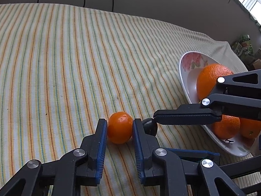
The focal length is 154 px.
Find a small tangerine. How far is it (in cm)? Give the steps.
Location: (119, 127)
Edge pixels: (119, 144), (120, 111)
Apparent size = sqrt((120 - 119)^2 + (144 - 111)^2) = 33 px
Physical size ≈ 2.8 cm
Depth = focal length * physical size / apparent size = 154 * 2.8 / 33 = 13.1 cm
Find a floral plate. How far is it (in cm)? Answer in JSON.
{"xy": [187, 77], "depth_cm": 20.0}
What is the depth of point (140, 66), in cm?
20.6
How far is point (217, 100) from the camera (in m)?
0.107
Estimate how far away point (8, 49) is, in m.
0.147
